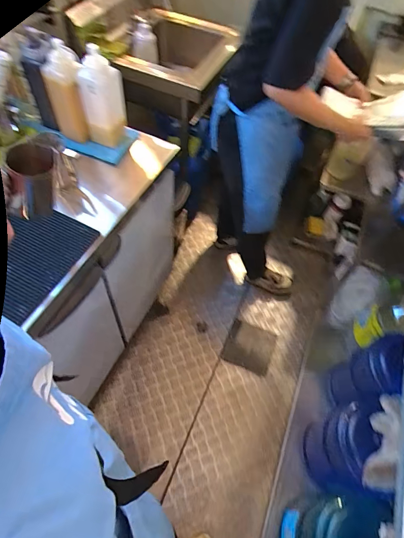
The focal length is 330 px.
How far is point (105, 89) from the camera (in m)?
0.790
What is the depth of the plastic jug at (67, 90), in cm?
82.2
